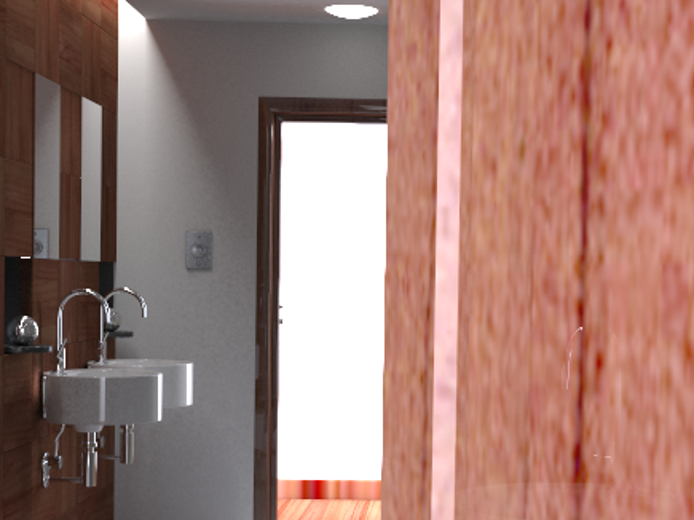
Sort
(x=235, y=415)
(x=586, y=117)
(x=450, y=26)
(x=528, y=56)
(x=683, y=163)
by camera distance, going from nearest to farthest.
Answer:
(x=683, y=163) < (x=586, y=117) < (x=528, y=56) < (x=450, y=26) < (x=235, y=415)

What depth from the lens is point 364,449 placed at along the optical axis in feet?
12.0

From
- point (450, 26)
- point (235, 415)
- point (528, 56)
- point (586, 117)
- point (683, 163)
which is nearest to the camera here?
point (683, 163)

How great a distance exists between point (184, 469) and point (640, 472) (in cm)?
309

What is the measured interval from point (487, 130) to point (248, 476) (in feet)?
9.59

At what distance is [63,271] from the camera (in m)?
3.73

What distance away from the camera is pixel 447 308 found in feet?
2.97

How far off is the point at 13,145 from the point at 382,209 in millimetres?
958

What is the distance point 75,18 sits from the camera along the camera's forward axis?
12.2 feet

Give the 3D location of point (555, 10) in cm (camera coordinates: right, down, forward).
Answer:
(12, -14, 78)

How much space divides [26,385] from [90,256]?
1.22 feet

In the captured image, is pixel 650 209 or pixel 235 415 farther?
pixel 235 415

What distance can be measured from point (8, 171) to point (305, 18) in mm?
857

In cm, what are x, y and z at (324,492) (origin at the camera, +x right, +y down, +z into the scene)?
(-6, 60, 368)

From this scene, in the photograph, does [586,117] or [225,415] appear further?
[225,415]

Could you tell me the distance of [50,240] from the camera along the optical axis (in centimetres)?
373

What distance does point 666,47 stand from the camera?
680mm

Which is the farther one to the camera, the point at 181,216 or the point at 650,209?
the point at 181,216

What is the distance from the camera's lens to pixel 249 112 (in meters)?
3.70

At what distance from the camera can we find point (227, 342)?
3.70 metres

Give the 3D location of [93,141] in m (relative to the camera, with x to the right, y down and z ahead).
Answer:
(-0.65, -0.30, 3.73)

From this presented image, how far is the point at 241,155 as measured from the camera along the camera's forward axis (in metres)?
3.70

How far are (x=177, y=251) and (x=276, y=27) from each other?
0.63m
